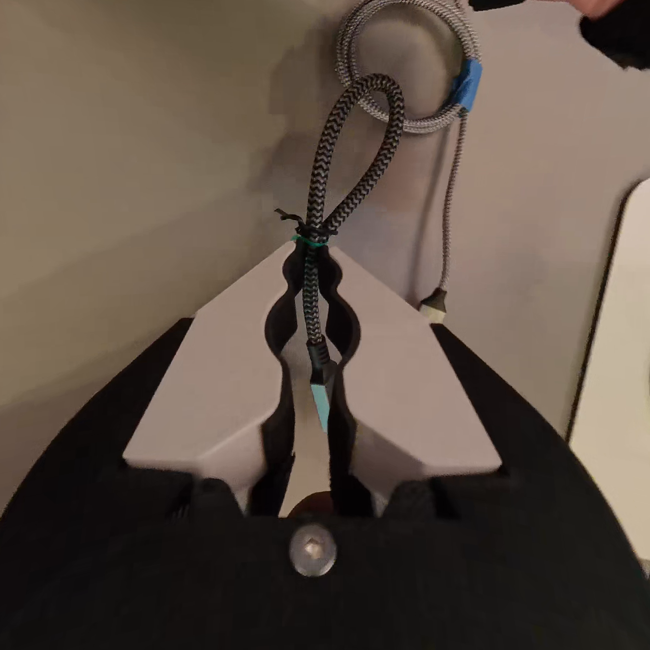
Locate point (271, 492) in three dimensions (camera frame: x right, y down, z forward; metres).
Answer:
(-0.027, 0.081, 0.201)

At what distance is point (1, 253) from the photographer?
0.160 m

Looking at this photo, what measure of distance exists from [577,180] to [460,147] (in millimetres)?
85

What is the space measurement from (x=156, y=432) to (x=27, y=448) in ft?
0.486

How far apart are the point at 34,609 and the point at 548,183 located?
26.4cm

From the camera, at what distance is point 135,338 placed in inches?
7.00

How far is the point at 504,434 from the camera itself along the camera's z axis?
0.238 ft

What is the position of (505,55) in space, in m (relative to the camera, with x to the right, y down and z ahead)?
(0.101, -0.153, 0.206)

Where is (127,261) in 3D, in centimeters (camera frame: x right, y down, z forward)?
(-9.2, -3.1, 17.3)

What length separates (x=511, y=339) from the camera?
0.226 metres

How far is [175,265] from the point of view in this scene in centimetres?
17.8

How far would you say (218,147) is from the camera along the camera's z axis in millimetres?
176

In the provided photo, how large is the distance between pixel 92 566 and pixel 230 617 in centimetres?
1.9

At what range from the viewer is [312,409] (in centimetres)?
20.2

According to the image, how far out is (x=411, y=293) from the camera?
208mm

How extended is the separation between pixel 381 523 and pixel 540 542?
0.076 ft

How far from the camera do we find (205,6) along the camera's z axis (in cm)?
16.7
